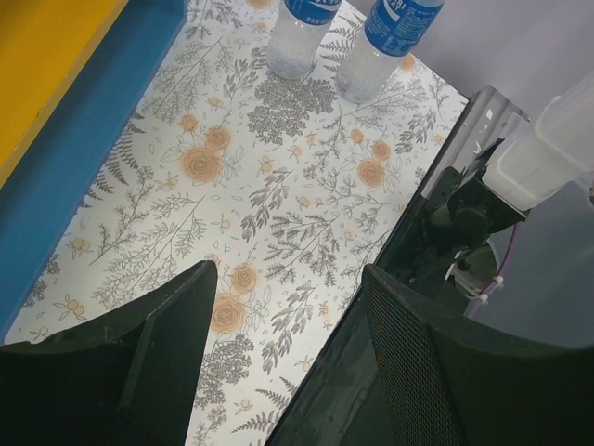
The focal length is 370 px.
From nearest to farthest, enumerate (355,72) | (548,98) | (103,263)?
(103,263) < (355,72) < (548,98)

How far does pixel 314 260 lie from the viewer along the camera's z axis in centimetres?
42.7

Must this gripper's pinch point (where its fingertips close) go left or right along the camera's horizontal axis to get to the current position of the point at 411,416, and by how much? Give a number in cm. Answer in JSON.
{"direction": "right", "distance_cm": 3.1}

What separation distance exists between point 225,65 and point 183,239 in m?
0.238

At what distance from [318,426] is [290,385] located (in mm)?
52

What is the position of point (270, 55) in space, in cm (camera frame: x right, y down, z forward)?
(-2.5, -22.3, 47.3)

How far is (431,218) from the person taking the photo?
0.461m

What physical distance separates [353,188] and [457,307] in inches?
7.89

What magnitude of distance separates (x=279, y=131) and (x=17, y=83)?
0.279 metres

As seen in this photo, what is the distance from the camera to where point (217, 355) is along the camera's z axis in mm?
368

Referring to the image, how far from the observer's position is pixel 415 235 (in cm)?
46.8

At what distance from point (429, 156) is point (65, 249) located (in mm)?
469

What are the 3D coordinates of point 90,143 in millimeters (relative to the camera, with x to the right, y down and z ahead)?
(-212, -88, 385)

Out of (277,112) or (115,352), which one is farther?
(277,112)

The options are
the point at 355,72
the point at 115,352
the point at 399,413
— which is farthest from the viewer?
the point at 355,72

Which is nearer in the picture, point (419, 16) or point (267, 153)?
point (419, 16)

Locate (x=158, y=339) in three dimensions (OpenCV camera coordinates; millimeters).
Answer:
(-32, 27, 88)

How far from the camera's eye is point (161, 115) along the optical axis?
42.7cm

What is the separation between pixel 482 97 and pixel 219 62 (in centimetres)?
41.9

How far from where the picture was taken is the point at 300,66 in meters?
0.471

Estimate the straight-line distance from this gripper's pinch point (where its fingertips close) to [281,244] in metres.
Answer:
0.272

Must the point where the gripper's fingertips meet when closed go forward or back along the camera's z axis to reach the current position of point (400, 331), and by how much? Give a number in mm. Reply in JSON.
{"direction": "back", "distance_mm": 53}

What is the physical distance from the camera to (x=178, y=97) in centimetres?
44.0

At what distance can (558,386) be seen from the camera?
0.146 ft

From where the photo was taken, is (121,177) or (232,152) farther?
(232,152)

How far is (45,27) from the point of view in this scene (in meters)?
0.268

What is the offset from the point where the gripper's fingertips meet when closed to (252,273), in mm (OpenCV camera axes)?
(-39, 34, 253)
